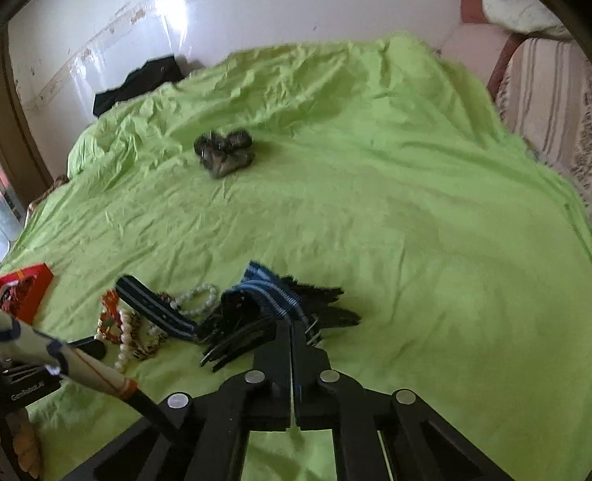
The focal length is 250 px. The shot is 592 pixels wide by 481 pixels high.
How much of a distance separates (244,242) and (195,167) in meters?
0.236

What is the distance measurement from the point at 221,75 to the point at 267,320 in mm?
478

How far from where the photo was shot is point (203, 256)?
9.07 inches

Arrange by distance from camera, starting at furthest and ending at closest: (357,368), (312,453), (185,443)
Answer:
(357,368) → (312,453) → (185,443)

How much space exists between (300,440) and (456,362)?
0.109 meters

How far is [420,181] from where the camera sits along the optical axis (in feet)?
0.856

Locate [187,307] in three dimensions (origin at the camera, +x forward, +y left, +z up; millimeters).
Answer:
(188, 93, -56)

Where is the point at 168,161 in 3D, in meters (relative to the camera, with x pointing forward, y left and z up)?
(0.417, 0.247, 0.161)

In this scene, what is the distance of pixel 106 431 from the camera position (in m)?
0.100

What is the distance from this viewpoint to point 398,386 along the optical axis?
118mm

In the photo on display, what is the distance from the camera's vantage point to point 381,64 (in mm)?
333

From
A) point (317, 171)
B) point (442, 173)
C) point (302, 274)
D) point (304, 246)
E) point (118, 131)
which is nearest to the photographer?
point (302, 274)

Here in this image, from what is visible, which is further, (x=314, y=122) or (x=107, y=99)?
(x=107, y=99)

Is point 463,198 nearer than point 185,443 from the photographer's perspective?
No

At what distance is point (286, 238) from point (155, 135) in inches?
16.74

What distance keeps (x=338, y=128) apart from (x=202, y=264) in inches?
12.22

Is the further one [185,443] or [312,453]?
[312,453]

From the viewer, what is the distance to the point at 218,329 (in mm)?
142

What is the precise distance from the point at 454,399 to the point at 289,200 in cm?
24.7

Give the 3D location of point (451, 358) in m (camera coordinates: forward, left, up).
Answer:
(0.121, -0.102, -0.073)

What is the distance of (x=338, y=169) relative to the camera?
31.4 cm

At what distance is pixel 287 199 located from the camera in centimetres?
27.8

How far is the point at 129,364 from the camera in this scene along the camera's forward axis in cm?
14.9
